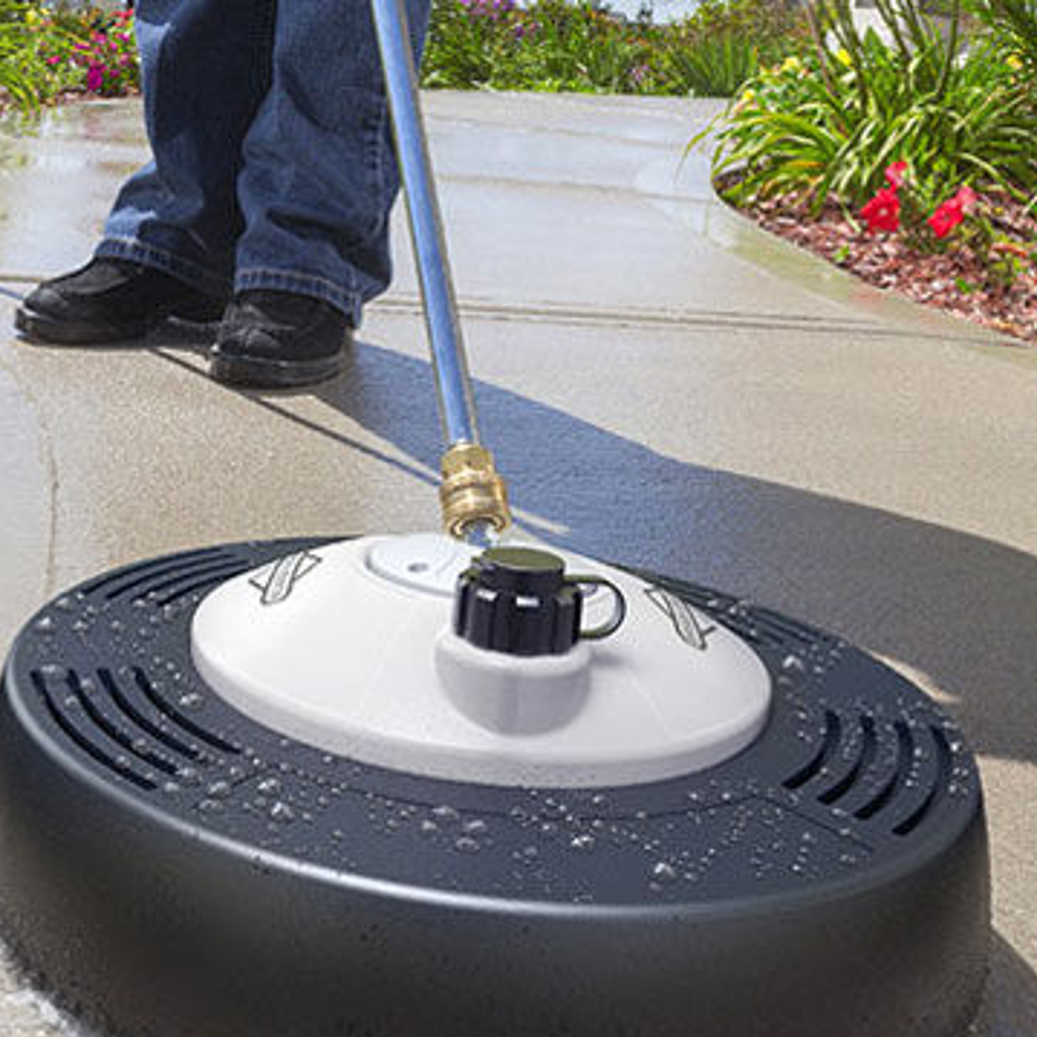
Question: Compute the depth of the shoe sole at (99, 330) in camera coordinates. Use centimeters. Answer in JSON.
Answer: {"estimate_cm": 259.4}

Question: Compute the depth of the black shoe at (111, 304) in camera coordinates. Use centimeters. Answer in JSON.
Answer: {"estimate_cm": 260.4}

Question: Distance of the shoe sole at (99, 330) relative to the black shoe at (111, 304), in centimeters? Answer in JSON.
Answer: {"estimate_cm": 2.9}

